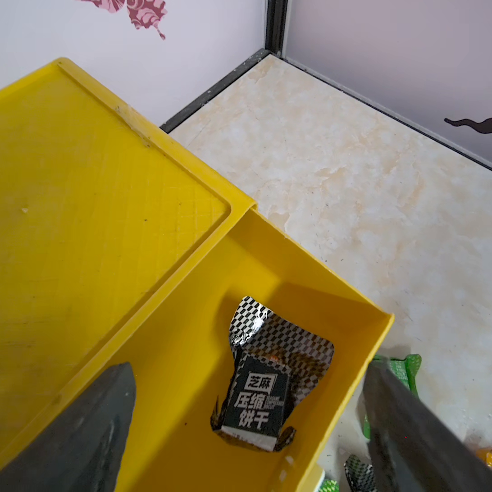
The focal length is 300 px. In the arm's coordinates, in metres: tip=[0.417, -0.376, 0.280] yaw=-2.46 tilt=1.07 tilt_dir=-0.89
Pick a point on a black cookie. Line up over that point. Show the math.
Black cookie: pixel (257, 401)
Going straight down, the gripper lands at: (243, 403)
Error right in the image: about 0.008 m
Error up in the image: about 0.001 m
Image right, in the arm's axes = (cos(yaw), sin(yaw)) = (cos(-2.46), sin(-2.46)) = (-0.777, -0.630)
Image up, in the arm's axes = (-sin(yaw), cos(yaw)) = (0.630, -0.777)
Move = error right * image right + error up * image up = 0.008 * (-0.777, -0.630) + 0.001 * (0.630, -0.777) = (-0.006, -0.006) m
Goal = tip + move = (0.417, -0.376) + (-0.006, -0.006) = (0.411, -0.382) m
Distance to move = sqrt((-0.006)^2 + (-0.006)^2) = 0.008 m
Lined up before moving (within 0.02 m)? 0.008 < 0.02, so yes
